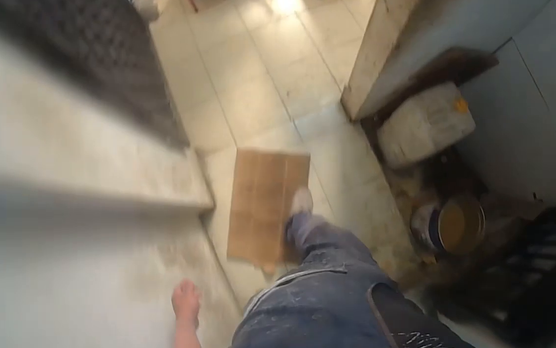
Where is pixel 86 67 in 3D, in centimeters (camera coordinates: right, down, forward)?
(-51.0, -28.1, 65.3)

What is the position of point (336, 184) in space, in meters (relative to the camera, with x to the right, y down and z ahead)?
(0.303, 0.055, 1.559)

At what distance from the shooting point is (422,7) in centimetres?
62.0

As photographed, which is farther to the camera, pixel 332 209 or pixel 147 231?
pixel 332 209

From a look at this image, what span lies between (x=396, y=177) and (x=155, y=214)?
1.24 meters

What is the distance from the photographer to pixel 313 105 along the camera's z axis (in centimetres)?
164.1

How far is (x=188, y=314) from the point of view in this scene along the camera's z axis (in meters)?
0.63

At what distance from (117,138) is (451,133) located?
116.8cm

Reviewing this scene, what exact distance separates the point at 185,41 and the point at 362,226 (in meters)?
1.57

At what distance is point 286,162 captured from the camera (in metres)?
1.58

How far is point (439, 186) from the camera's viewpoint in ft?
6.02

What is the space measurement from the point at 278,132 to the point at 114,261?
1.13m

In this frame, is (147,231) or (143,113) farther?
(143,113)

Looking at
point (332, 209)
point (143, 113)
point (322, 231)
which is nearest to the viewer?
point (322, 231)

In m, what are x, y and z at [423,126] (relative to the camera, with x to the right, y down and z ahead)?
(0.584, -0.186, 1.106)

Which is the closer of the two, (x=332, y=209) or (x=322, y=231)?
(x=322, y=231)

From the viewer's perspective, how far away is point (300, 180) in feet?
5.14

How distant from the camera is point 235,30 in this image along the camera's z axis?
1800mm

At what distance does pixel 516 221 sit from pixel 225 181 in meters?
1.75

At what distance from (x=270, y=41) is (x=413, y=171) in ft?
3.77

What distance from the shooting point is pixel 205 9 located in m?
1.78

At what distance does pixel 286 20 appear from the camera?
1.76 metres

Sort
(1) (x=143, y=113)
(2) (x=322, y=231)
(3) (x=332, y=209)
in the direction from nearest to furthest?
1. (2) (x=322, y=231)
2. (1) (x=143, y=113)
3. (3) (x=332, y=209)
